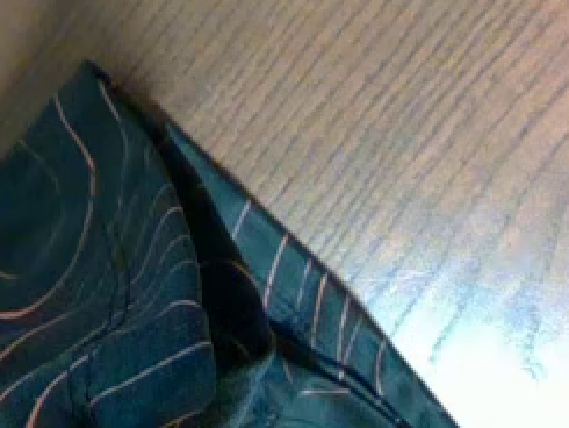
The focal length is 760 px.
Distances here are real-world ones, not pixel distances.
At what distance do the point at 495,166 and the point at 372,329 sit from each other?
60mm

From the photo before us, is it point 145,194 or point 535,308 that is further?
point 535,308

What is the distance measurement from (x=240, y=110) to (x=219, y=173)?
0.065 feet

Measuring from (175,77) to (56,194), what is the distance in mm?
51

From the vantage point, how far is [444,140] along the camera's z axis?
0.235 m

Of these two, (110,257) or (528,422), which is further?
(528,422)

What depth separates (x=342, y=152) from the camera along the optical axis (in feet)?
0.766

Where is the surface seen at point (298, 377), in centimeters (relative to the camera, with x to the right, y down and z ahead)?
(0.3, 5.1, 24.1)

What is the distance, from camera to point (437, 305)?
24.4 centimetres

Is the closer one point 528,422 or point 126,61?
point 126,61

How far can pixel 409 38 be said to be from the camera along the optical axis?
22.9 centimetres

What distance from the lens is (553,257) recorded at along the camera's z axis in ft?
0.799

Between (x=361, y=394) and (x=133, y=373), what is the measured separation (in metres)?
0.071

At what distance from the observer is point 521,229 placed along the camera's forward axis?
241 millimetres

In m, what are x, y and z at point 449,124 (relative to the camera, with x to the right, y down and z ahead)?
(0.046, -0.026, 0.234)

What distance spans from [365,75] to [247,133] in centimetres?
3.8

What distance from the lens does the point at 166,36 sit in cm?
22.3

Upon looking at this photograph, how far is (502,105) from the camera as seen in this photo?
0.770ft

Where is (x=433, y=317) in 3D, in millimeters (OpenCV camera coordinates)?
(43, 31, 244)

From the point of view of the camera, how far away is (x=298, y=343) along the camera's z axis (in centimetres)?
24.1

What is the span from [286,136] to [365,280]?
0.050m
